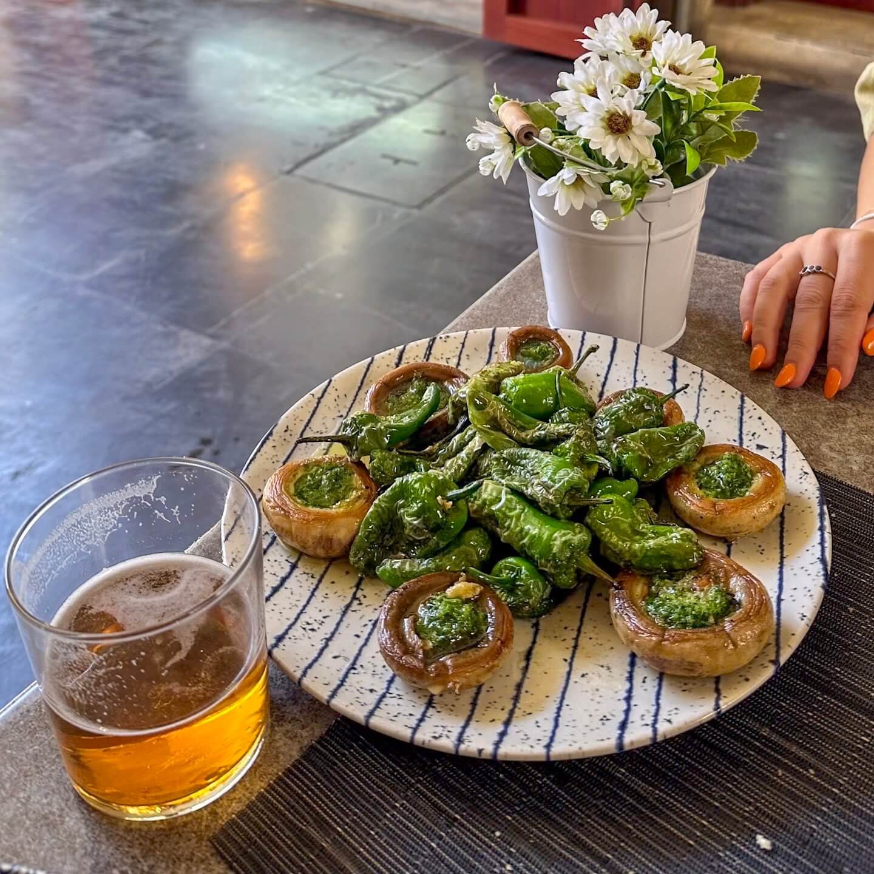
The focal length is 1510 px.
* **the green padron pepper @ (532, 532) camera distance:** 608 mm
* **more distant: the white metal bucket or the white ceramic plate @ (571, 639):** the white metal bucket
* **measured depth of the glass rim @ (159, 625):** 505 mm
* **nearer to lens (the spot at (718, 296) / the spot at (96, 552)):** the spot at (96, 552)
